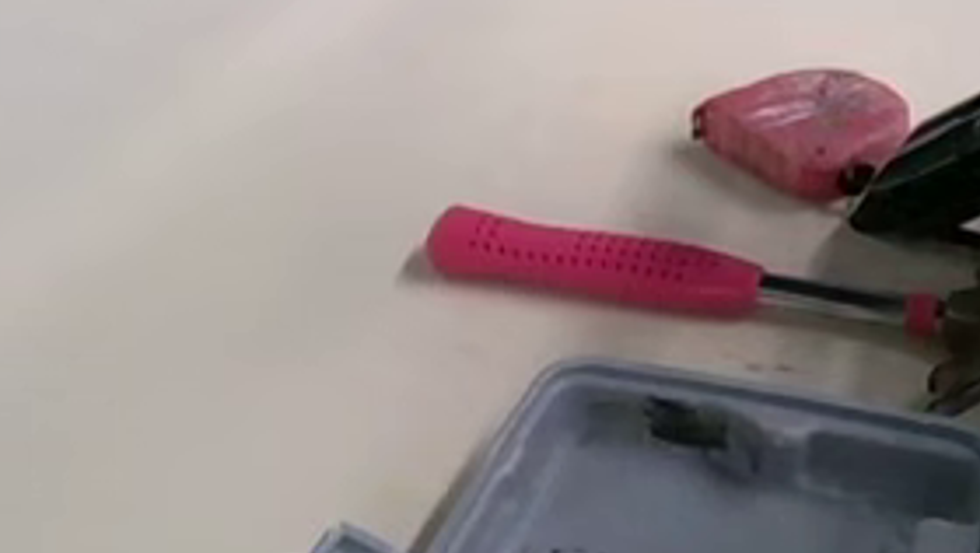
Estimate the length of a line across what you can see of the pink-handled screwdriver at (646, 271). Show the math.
Physical size ≈ 15.3 cm
Edge pixels: (428, 238), (944, 316)
Apparent size = √((944 - 428)² + (316 - 238)²) = 522 px
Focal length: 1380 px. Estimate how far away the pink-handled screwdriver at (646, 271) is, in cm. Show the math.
Distance = focal length × physical size / apparent size = 1380 × 15.3 / 522 = 40.4 cm
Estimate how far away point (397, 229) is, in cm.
43.5
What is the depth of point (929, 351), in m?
0.38
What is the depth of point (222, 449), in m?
0.35
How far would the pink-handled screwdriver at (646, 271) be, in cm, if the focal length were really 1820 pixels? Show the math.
Distance = focal length × physical size / apparent size = 1820 × 15.3 / 522 = 53.3 cm
